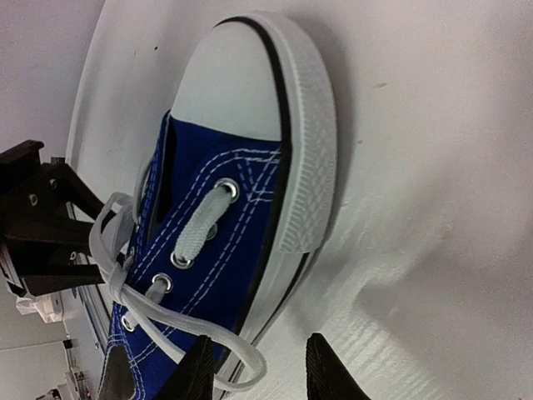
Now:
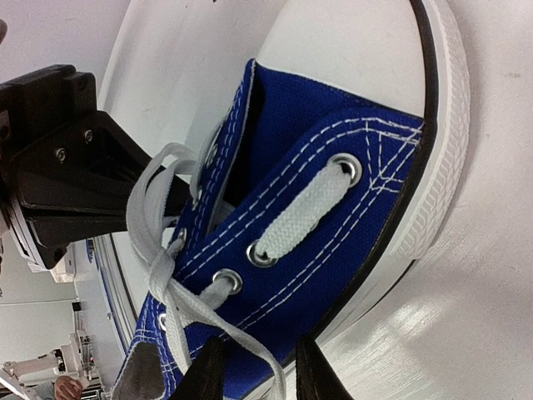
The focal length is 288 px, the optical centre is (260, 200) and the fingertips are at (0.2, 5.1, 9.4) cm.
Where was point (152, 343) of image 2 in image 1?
[121, 345]
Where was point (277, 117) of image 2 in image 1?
[184, 155]
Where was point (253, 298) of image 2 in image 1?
[183, 294]
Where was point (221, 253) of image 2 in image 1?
[155, 261]
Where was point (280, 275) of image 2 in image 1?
[197, 274]
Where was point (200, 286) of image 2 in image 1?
[144, 287]
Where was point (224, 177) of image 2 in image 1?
[153, 205]
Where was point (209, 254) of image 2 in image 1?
[147, 263]
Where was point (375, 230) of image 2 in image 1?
[261, 232]
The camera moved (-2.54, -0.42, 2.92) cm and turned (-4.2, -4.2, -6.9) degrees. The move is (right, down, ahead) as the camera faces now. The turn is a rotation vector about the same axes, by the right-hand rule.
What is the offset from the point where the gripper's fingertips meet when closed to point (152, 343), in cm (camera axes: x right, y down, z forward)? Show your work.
In image 1: (121, 345)
Lens distortion: too large to triangulate
Depth by eye ≈ 11.0 cm
Right of the camera ≈ -4.8 cm
Down from the camera ≈ 6.3 cm
Offset = (right, down, depth) − fingertips = (-4.8, 6.3, 11.0) − (0.2, 5.1, 9.4) = (-5.0, 1.2, 1.6) cm
Between the fingers? maybe
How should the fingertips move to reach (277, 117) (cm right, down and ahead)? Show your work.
In image 1: (184, 155)
Lens distortion: small
Without the rotation = (184, 155) rotated by (4.2, 4.2, 6.9) degrees = (212, 126)
Parallax in x = 212 − 277 = -65 px
Pixels from centre = 212 − 260 = -48 px
Depth = (focal length × move right − pixels from centre × move ahead) / parallax = (288 × (-2.54) − (-48) × 2.92) / (-65) = (-731.52 − (-140.16)) / (-65) = -591.36 / (-65) = 9.1 cm
Right of the camera = (x − centre x) × depth / focal length = (277 − 260) × 9.1 / 288 = 0.5 cm
Down from the camera = (y − centre y) × depth / focal length = (117 − 200) × 9.1 / 288 = -2.6 cm
Offset = (right, down, depth) − fingertips = (0.5, -2.6, 9.1) − (0.2, 5.1, 9.4) = (0.3, -7.7, -0.3) cm
Between the fingers? no
